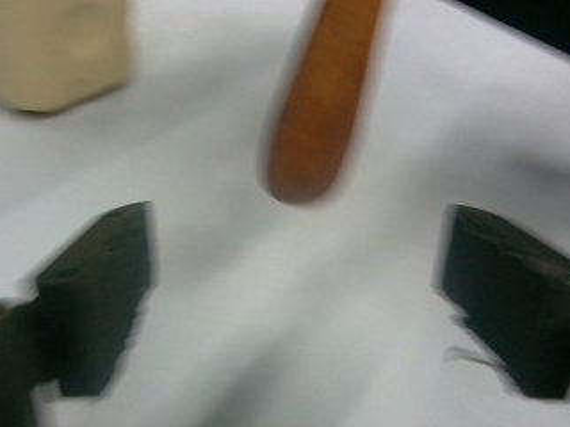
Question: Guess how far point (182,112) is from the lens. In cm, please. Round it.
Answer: 24

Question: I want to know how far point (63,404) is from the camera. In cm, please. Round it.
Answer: 13

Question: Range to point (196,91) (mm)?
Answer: 258

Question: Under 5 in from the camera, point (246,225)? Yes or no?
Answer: no

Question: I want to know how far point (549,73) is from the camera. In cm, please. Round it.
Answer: 41

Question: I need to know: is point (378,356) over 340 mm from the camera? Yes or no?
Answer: no

